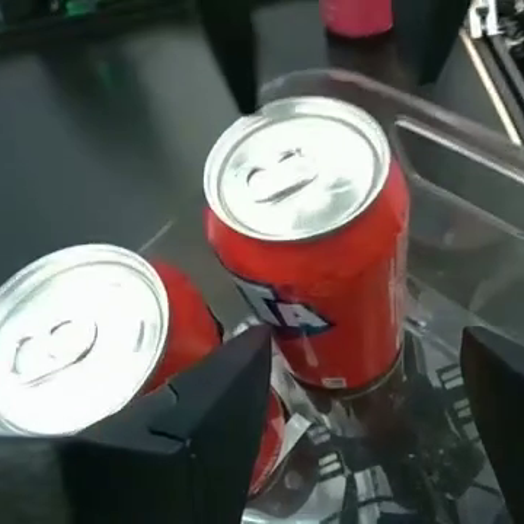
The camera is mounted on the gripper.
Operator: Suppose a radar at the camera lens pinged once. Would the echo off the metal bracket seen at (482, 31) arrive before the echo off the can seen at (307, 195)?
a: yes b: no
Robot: b
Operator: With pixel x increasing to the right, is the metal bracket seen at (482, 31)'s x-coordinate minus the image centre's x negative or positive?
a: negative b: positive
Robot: b
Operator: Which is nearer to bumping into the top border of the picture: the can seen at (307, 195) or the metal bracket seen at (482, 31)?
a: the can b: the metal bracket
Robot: b
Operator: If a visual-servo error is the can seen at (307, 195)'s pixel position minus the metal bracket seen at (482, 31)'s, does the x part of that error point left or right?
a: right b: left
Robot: b
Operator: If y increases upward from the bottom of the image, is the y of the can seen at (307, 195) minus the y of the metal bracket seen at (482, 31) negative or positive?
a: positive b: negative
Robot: b
